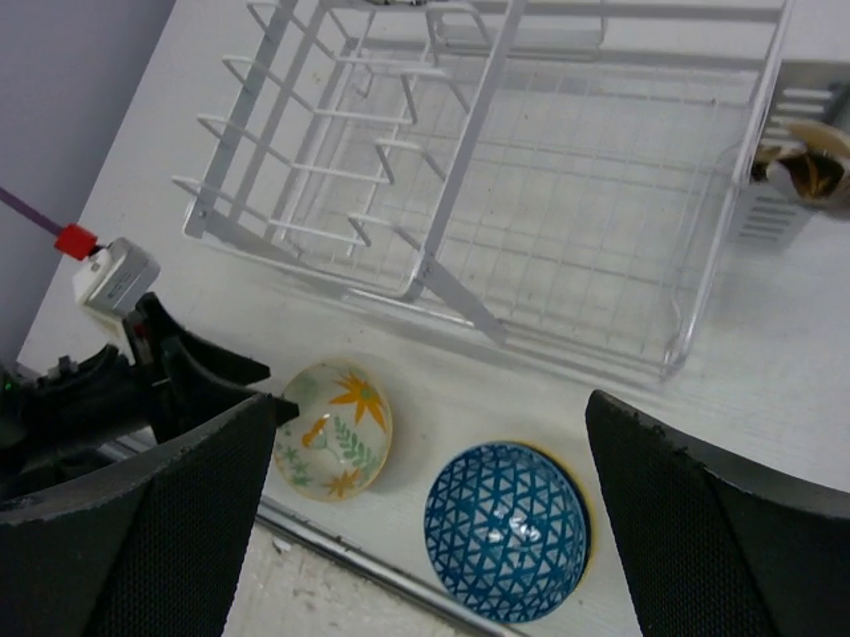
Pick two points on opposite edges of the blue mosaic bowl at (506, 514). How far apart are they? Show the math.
Actual span ≈ 11.6 cm
Edge pixels: (444, 469), (569, 593)
Span in pixels = √((569 − 444)² + (593 − 469)²) = 176 px
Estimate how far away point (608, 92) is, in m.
0.49
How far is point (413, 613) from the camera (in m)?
0.44
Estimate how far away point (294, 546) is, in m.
0.49
